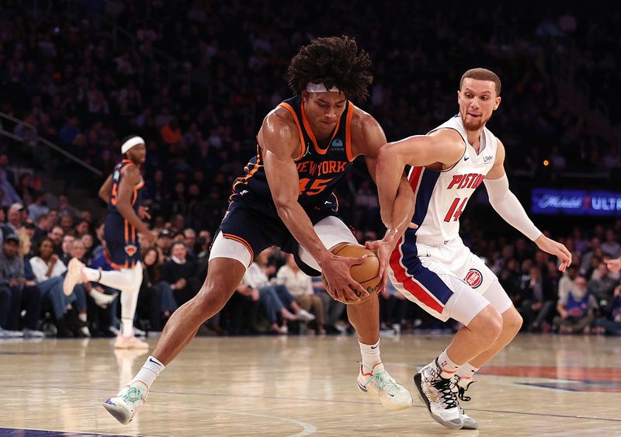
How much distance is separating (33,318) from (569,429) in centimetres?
880

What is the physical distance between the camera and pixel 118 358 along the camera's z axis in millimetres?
9344

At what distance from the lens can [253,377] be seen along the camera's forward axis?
25.9ft

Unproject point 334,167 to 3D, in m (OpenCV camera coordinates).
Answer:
(0.12, -0.27, 5.21)

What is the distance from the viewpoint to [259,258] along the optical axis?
14.8 m

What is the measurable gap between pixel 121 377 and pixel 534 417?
339 centimetres

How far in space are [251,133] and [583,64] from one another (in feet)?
34.3

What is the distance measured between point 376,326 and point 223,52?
16.9 metres

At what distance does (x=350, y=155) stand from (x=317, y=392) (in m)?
2.28

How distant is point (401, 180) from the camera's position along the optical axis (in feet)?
17.1

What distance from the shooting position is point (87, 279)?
10.7m

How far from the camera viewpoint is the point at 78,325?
42.6 feet

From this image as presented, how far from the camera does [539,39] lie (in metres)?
26.5

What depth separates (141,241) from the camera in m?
13.9

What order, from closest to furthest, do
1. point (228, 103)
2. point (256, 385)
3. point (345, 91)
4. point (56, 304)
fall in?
point (345, 91)
point (256, 385)
point (56, 304)
point (228, 103)

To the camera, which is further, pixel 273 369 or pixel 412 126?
pixel 412 126

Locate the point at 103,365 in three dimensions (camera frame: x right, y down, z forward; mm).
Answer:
(-1793, 1278, 8602)

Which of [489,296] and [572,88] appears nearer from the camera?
[489,296]

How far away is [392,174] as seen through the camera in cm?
505

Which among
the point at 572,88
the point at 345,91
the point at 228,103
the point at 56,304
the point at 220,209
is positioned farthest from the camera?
the point at 572,88

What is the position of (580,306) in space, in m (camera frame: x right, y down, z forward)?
(4.74, 1.56, 17.45)

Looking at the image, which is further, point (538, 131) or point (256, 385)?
point (538, 131)

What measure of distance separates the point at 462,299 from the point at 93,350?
6.11 meters
